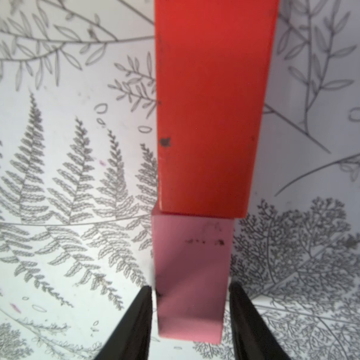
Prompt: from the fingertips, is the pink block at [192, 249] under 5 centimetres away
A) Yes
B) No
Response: A) Yes

